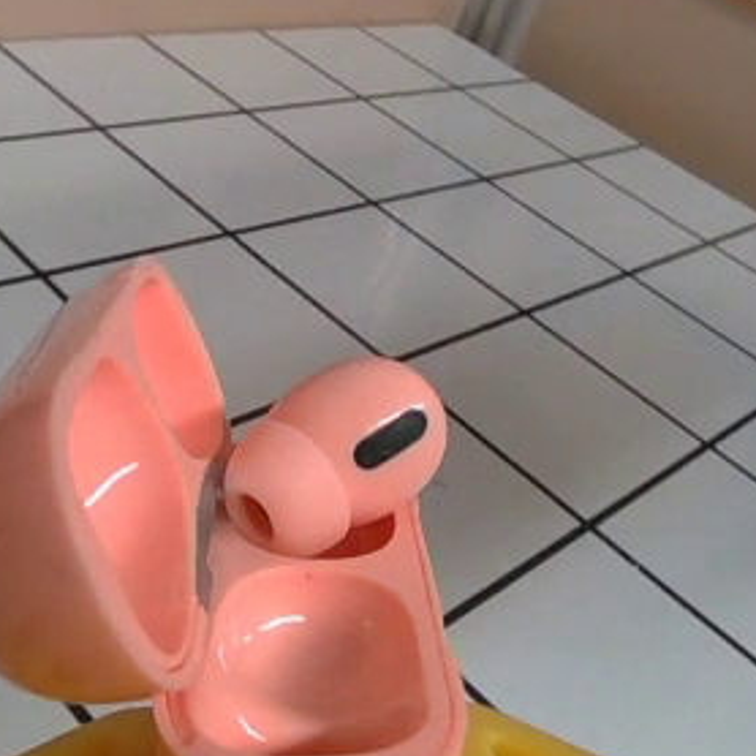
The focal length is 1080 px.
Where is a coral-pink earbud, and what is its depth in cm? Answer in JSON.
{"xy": [352, 444], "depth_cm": 9.5}
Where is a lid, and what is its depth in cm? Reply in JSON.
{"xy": [61, 504], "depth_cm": 6.2}
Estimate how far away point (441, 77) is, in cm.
73.6
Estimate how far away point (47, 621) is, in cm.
6.4
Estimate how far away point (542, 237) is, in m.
0.57
